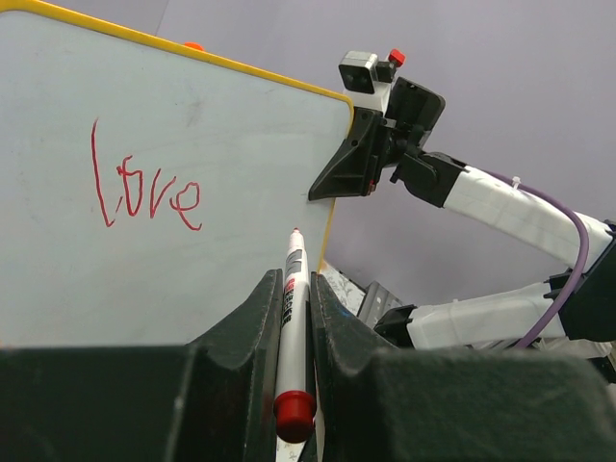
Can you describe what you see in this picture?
Your dark gripper fingers hold a white and red marker in front of a whiteboard with a yellow edge and the word "love" written on it in red, while another robot arm with a black gripper grasps the board's right edge.
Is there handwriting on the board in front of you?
Yes, in red.
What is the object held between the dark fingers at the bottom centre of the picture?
A white and red marker
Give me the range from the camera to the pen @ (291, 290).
13.5 centimeters
